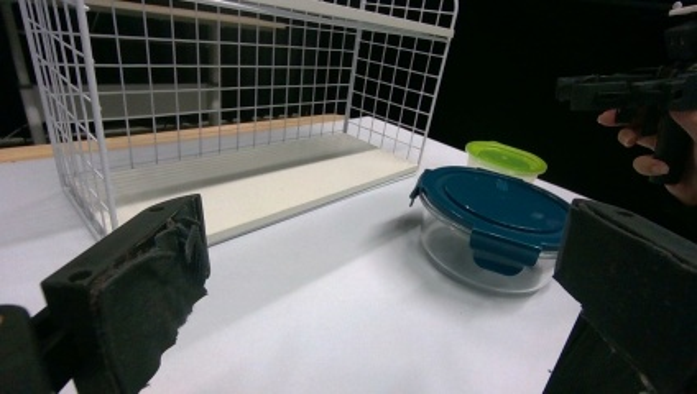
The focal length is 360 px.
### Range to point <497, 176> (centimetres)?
36.8 centimetres

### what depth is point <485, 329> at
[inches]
10.6 inches

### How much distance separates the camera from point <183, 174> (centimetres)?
38.5 centimetres

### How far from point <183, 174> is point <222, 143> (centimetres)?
13.2 centimetres

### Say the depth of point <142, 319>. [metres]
0.066 metres

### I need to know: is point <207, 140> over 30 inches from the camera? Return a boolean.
False

